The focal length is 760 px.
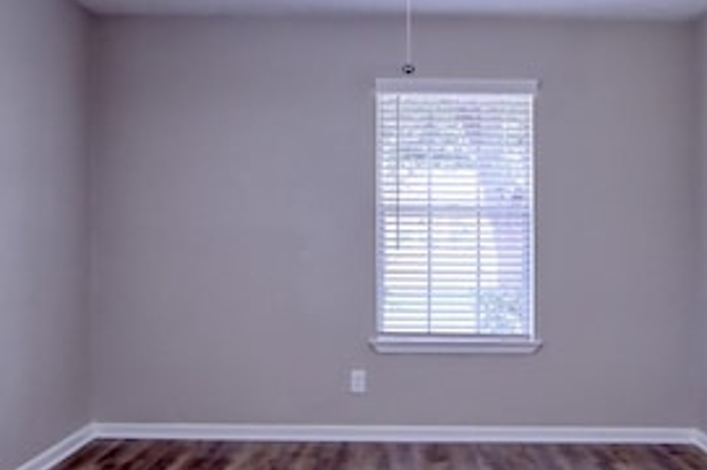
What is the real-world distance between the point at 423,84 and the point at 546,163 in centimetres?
87

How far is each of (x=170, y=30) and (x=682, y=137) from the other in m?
3.13

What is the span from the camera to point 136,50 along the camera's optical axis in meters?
4.66

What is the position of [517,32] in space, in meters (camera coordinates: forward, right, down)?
(4.49, 1.00, -1.21)

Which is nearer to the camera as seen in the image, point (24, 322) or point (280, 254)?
point (24, 322)

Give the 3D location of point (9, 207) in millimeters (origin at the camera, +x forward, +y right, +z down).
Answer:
(3723, -1590, -132)

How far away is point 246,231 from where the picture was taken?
461 cm

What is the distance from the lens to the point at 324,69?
4561 millimetres

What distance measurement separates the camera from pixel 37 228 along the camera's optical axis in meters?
4.02

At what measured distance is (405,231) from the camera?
4.54m

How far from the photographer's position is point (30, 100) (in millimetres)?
3922

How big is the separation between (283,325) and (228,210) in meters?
0.76

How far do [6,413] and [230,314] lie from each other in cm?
131

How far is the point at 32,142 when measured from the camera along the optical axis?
3.96m

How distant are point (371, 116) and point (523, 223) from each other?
111cm

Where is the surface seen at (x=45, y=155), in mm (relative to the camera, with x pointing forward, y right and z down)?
(4101, -1572, -415)

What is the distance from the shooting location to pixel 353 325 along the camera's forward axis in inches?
179

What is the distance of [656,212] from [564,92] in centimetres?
91

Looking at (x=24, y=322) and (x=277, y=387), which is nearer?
(x=24, y=322)

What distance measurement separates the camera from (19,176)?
3822 mm
